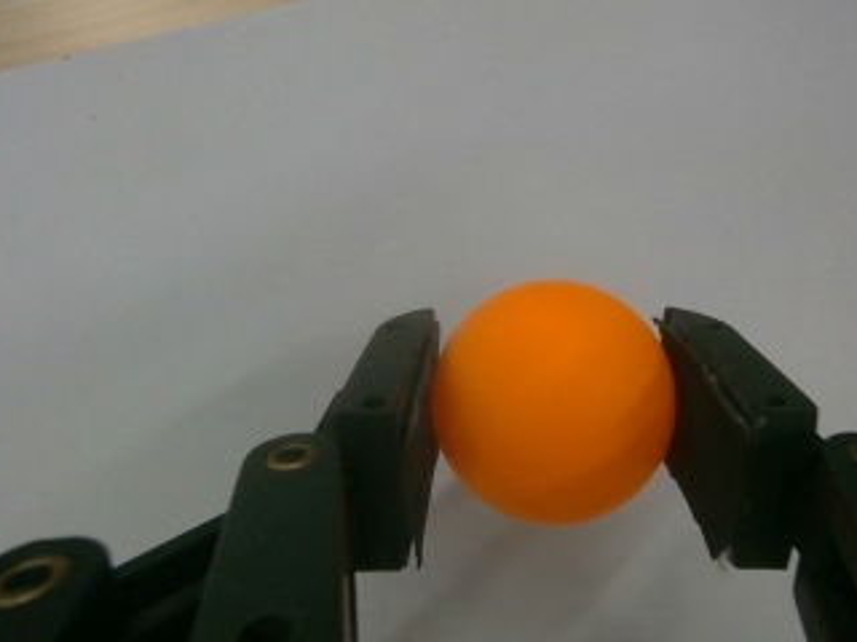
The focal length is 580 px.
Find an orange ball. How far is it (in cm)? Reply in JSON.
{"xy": [553, 383], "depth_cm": 7.3}
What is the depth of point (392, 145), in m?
0.199
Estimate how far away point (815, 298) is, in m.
0.184
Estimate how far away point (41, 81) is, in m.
0.195
